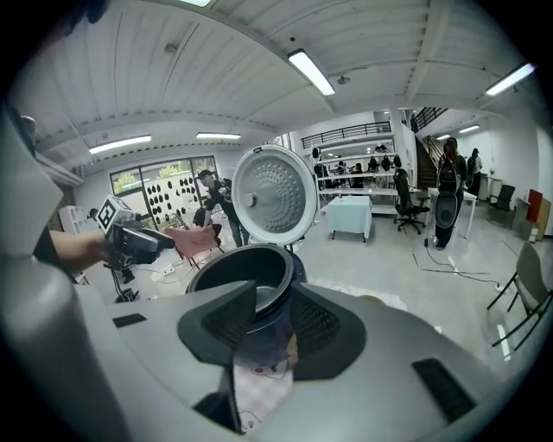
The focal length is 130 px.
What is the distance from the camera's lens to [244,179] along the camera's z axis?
0.372m

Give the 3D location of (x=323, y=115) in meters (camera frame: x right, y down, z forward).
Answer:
(1.314, -2.843, 2.893)

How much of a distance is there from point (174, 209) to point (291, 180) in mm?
4719

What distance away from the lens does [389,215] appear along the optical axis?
8.280 ft

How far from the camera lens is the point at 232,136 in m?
2.997

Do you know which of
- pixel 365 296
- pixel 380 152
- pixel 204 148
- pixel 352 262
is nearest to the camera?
pixel 365 296

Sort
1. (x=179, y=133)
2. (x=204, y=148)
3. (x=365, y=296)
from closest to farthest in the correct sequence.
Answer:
(x=365, y=296)
(x=179, y=133)
(x=204, y=148)

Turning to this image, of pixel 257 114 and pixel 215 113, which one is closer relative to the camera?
pixel 215 113

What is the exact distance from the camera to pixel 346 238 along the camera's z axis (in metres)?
2.087

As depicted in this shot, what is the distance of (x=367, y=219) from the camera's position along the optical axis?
1.675 metres

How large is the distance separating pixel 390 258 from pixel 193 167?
18.383 feet

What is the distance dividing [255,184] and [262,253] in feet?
0.641

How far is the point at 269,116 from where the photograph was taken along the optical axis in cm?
301.2

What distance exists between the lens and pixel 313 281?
1.556 ft

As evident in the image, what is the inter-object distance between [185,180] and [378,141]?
567.4 cm

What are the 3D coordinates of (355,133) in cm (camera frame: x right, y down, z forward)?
(328.4, -352.3, 429.1)

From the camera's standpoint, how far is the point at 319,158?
3.088 metres

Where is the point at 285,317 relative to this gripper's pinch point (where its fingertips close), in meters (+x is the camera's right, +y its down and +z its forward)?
(0.022, 0.099, 0.067)

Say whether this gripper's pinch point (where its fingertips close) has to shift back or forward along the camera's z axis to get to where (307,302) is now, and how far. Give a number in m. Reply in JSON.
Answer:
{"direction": "back", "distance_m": 0.030}

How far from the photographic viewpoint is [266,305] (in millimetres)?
177

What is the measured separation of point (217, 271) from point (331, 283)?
15.80 inches

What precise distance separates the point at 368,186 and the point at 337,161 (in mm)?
1266

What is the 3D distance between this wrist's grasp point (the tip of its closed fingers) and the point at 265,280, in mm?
293

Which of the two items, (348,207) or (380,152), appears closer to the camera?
(348,207)

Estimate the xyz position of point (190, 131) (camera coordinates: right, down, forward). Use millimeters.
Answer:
(-2179, -2246, 2623)

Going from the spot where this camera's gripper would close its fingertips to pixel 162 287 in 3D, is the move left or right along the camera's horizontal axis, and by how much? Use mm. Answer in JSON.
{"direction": "left", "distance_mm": 1872}
